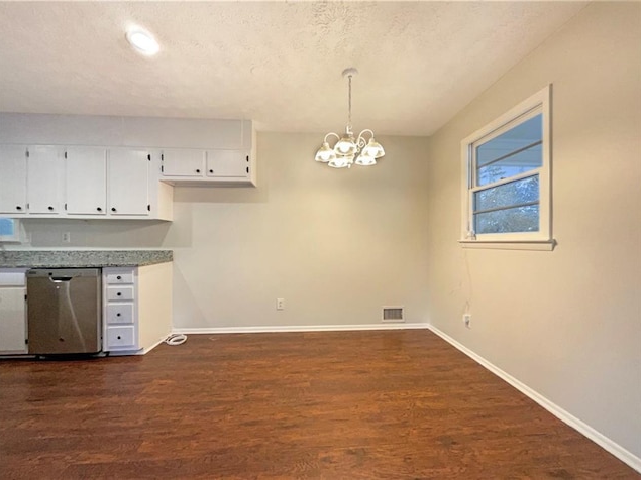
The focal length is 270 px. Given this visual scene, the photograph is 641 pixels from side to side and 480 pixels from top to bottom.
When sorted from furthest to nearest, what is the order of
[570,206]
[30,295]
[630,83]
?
1. [30,295]
2. [570,206]
3. [630,83]

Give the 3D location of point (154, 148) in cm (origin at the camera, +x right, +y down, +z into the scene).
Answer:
(-178, -98, 290)

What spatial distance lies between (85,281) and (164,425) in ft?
5.61

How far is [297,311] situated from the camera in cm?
339

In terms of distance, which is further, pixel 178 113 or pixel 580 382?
pixel 178 113

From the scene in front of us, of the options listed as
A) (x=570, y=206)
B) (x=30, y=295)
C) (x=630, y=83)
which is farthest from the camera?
(x=30, y=295)

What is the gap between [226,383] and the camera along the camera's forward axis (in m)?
2.13

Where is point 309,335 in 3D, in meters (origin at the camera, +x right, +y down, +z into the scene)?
(-0.13, 1.13, 3.21)

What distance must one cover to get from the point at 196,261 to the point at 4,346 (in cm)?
178

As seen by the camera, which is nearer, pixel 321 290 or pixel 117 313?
pixel 117 313

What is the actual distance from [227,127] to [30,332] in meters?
2.72

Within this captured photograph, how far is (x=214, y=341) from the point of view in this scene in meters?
3.02

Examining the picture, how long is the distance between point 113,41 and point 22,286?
2.36 meters

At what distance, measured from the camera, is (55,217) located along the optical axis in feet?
9.33

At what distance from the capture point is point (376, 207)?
3439 mm

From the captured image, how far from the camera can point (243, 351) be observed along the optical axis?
9.02 ft

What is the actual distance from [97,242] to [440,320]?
411cm

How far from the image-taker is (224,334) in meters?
3.25

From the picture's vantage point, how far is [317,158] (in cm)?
212

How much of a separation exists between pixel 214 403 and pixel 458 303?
2430 millimetres

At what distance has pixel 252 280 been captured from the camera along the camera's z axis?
334 cm

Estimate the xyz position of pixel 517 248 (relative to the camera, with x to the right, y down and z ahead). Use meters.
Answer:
(1.48, 0.06, 2.04)

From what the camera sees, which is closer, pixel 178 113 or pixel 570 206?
pixel 570 206
